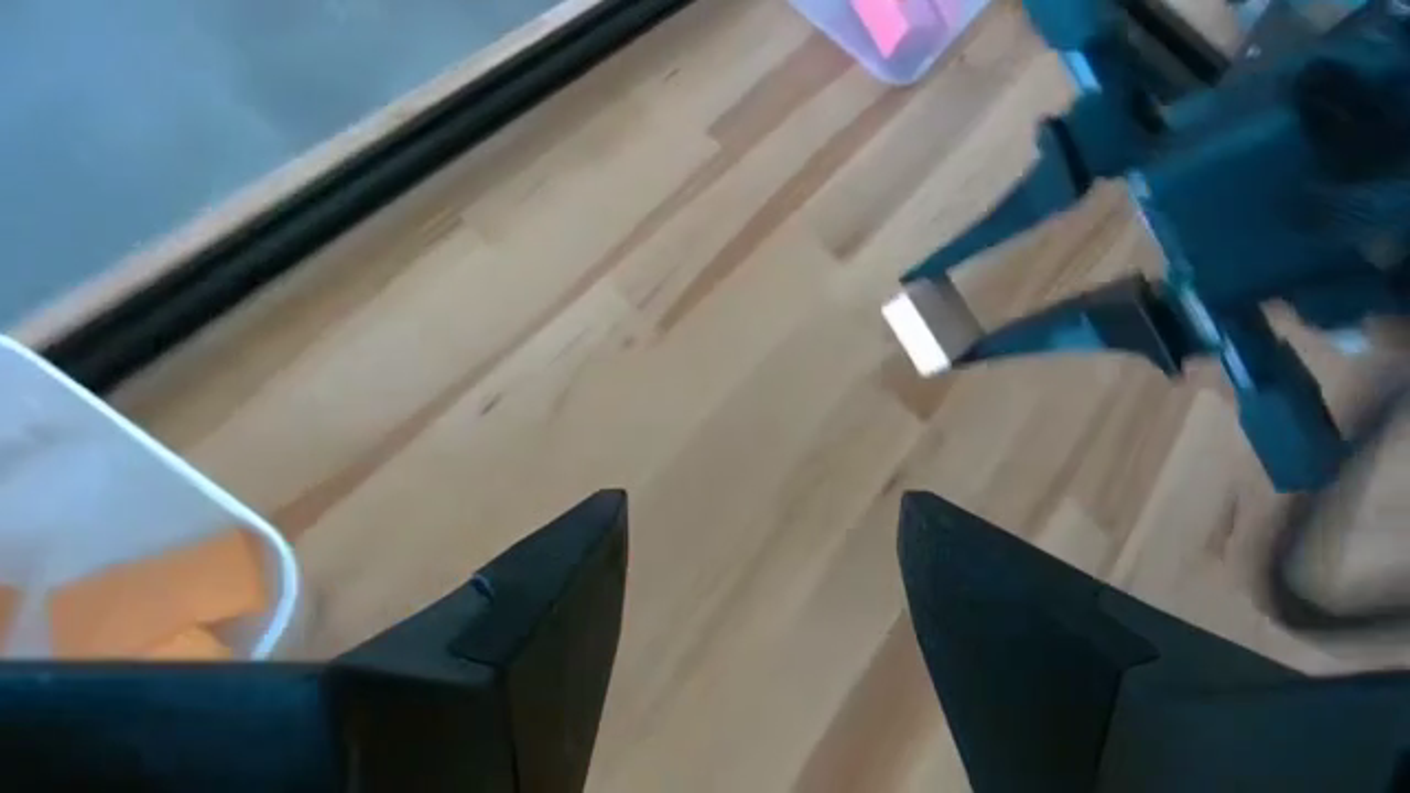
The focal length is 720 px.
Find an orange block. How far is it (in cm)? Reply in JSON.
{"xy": [179, 591], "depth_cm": 25.8}
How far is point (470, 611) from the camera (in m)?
0.07
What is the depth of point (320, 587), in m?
0.28
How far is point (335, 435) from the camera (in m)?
0.31
